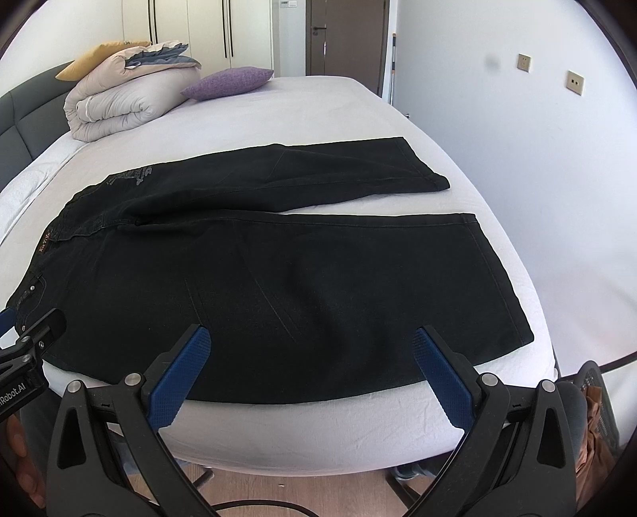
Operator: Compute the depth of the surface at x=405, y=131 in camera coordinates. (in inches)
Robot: About 19.1 in from the camera.
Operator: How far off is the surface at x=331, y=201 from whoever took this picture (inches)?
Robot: Estimated at 11.8 in.
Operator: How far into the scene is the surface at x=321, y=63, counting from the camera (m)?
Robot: The surface at x=321, y=63 sits about 2.421 m away.
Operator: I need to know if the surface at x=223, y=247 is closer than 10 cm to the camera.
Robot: No
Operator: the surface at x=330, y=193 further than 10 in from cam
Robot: Yes
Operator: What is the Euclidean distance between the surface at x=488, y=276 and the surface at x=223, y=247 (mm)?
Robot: Around 296 mm, point to point.
